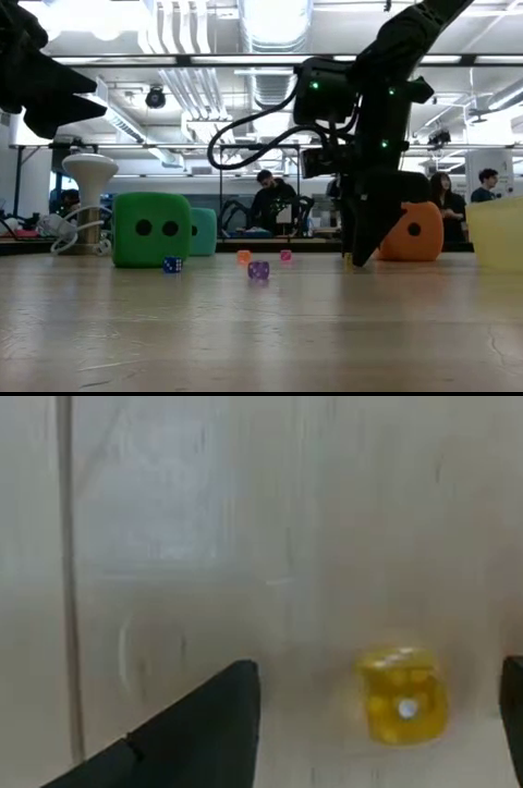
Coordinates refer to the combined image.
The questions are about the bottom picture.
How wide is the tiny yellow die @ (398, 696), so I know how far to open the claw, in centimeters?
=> The tiny yellow die @ (398, 696): about 1.6 centimeters.
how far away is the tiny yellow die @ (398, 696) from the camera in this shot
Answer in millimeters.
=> The tiny yellow die @ (398, 696) sits about 110 millimeters away.
